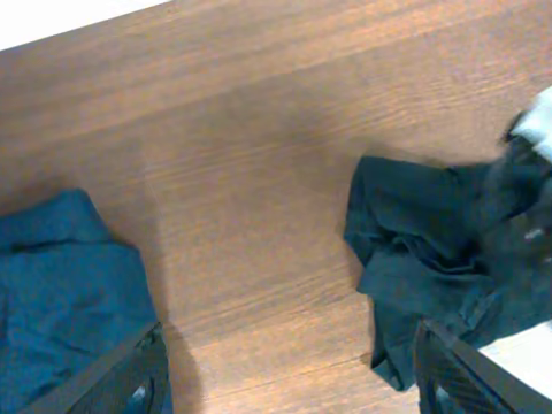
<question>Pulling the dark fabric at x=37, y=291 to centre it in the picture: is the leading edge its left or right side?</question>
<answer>right</answer>
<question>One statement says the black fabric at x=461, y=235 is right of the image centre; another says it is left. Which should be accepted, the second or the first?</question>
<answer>the first</answer>
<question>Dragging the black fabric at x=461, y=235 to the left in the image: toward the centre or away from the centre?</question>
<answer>toward the centre</answer>
